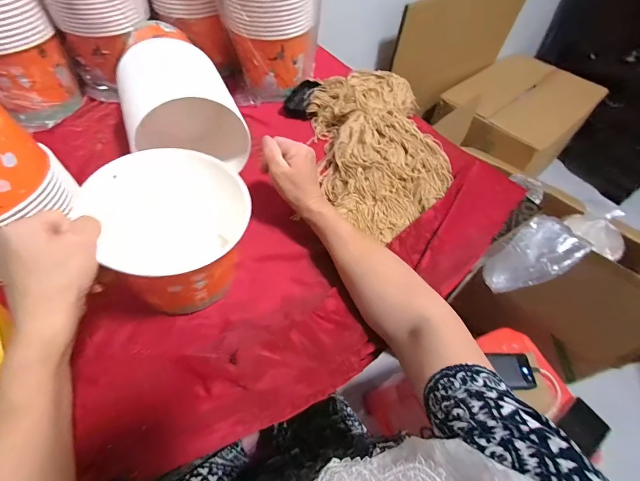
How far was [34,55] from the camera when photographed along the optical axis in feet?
1.861

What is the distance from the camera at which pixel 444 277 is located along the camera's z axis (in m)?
0.468

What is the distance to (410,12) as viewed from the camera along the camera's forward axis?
1.316 metres

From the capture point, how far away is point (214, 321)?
16.05 inches

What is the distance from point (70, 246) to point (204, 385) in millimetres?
198

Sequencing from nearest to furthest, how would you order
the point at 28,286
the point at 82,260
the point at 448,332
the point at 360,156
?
the point at 28,286
the point at 82,260
the point at 448,332
the point at 360,156

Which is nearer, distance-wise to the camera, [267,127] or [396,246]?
[396,246]

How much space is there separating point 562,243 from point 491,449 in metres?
0.602

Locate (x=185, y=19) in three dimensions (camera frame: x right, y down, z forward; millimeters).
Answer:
(-267, -439, 650)

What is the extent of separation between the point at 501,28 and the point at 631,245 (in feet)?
3.057

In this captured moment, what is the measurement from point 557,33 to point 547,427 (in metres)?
2.367

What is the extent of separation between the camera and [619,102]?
1.563m

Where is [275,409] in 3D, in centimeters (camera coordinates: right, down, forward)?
(-4.9, 18.7, 36.3)

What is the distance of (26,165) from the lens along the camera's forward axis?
15.50 inches

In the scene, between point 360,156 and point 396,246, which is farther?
point 360,156

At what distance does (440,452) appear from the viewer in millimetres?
260

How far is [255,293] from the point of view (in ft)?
1.422

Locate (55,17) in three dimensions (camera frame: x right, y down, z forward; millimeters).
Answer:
(-463, -389, 571)

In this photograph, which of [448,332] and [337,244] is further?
[337,244]

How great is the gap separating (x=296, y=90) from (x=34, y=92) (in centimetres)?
48.6

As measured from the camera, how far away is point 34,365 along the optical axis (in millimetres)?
244

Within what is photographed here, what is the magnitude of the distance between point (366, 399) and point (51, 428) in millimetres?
913

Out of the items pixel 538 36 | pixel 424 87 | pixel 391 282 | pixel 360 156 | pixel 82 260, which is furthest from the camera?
pixel 538 36
